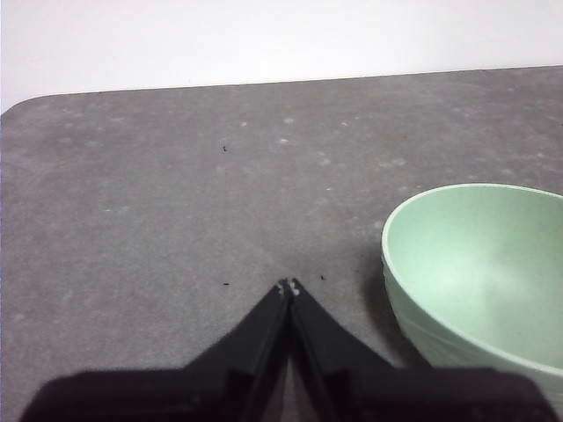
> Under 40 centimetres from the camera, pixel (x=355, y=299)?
Yes.
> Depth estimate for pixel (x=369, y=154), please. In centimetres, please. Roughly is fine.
49 centimetres.
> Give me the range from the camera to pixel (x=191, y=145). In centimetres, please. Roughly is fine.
52 centimetres.
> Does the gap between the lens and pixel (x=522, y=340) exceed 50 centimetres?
No.
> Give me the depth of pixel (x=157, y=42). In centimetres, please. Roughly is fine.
70 centimetres.
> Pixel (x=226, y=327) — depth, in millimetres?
269 millimetres.
